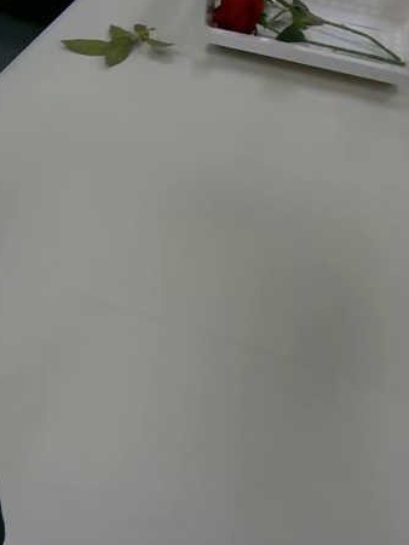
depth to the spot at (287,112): 26.0in
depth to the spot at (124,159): 22.7in
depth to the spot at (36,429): 15.4in
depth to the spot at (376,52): 29.9in
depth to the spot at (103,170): 22.1in
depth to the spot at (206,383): 16.8in
